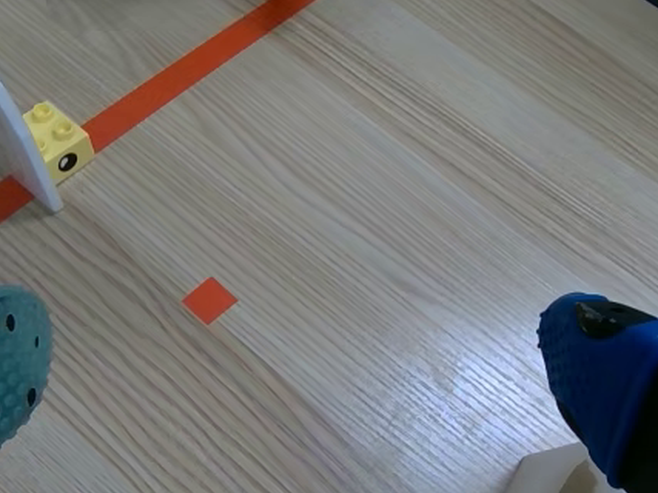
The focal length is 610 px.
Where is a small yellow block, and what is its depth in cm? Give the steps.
Position in the image: (62, 140)
Endpoints: (45, 102), (75, 170)
Size in pixels = √((75 − 45)² + (170 − 102)²) = 74 px
Physical size ≈ 3.7 cm
Distance = focal length × physical size ÷ size in pixels = 610 × 3.7 ÷ 74 = 30.5 cm
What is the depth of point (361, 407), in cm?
29.2
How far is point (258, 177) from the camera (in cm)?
33.6
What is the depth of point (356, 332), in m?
0.31
